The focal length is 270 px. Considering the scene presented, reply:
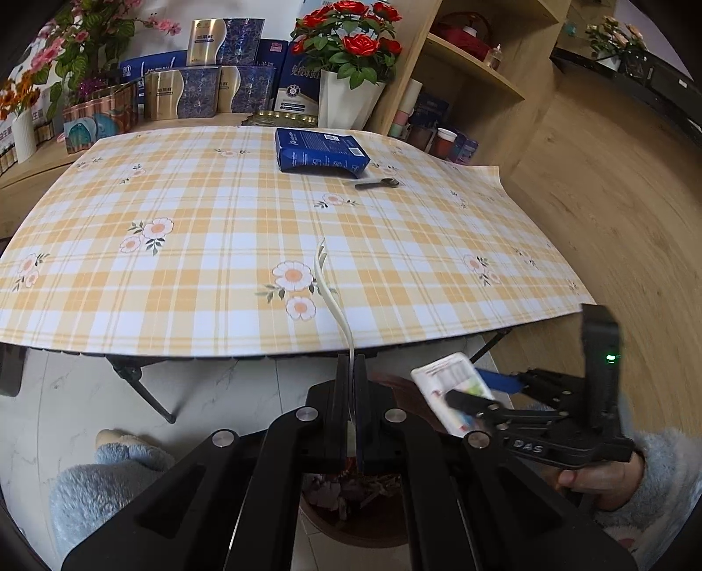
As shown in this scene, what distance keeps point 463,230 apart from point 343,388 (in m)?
0.419

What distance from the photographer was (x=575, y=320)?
60.5 centimetres

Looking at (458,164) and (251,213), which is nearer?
(251,213)

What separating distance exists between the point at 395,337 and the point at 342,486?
0.333 metres

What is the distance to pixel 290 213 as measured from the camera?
32.2 centimetres

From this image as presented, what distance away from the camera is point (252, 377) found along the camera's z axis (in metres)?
0.652

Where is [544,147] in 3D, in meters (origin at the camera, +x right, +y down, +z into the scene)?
(0.666, -0.494, 0.643)

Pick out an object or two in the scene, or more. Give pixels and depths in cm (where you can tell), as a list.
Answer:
- round brown bin (351, 527)
- checked tablecloth (176, 264): 22.4 cm
- blue box (320, 152): 37.9 cm
- white plastic fork (333, 307)

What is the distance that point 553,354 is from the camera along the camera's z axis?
0.675 metres

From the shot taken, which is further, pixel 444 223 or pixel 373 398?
pixel 444 223

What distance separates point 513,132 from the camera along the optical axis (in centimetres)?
66.4

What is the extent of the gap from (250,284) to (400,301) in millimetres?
150

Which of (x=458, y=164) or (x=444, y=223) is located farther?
(x=458, y=164)

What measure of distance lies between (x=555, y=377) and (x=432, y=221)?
30.5 cm

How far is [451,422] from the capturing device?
0.203m

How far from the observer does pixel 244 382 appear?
2.085 feet

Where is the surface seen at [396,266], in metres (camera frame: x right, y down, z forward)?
(0.056, -0.030, 0.312)

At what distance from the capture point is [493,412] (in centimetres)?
17.4
